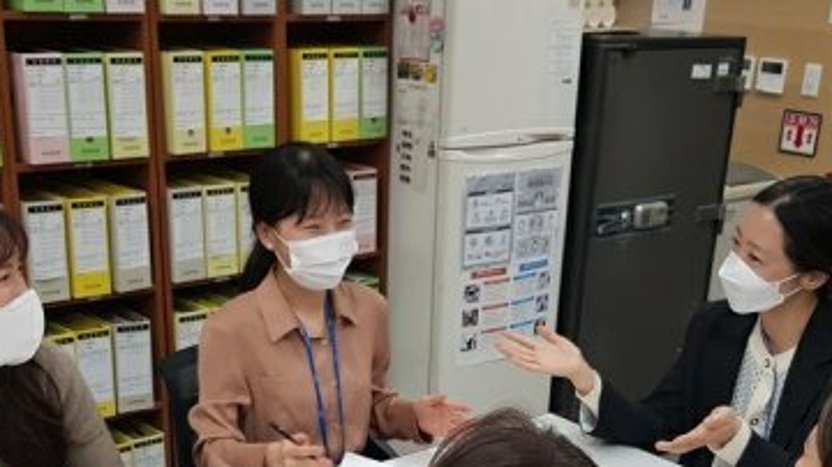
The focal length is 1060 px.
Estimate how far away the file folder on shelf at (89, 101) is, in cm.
282.6
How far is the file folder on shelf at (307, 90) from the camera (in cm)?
320.3
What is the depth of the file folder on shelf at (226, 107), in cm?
305.1
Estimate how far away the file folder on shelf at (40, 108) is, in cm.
275.6
